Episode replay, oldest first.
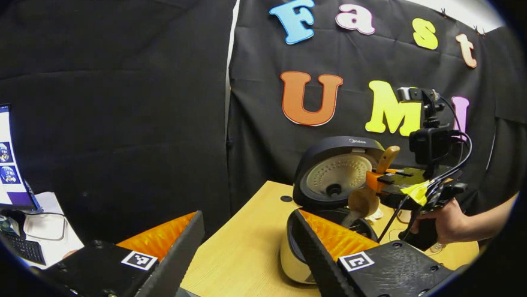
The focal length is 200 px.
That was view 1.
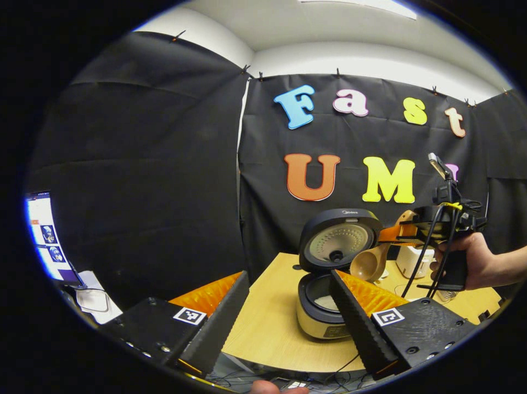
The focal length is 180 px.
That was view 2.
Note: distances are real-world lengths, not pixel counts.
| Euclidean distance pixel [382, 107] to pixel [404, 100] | 19.4 centimetres |
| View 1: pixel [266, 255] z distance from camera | 45.5 centimetres |
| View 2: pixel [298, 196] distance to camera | 96.9 centimetres |
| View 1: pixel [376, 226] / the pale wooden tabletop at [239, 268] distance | 50.1 centimetres |
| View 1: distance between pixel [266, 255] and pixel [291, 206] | 30.6 centimetres |
